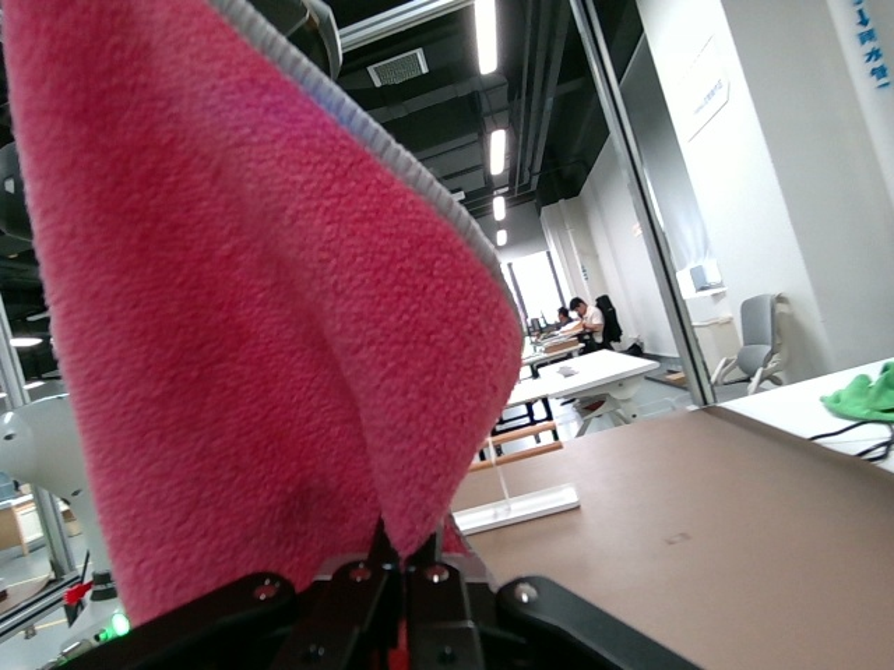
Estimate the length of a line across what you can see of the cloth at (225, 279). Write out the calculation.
Physical span ≈ 10.4 cm
Endpoints: (53, 316), (478, 226)
Span in the image = √((478 − 53)² + (316 − 226)²) = 434 px
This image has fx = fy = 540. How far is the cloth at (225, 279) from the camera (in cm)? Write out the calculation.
Distance from the camera = focal length × physical span ÷ span in the image = 540 × 10.4 ÷ 434 = 12.9 cm
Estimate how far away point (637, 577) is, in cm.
58.9
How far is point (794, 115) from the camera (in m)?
2.292
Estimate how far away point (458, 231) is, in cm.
13.0
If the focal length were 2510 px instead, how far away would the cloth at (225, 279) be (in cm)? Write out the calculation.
Distance from the camera = focal length × physical span ÷ span in the image = 2510 × 10.4 ÷ 434 = 60.1 cm
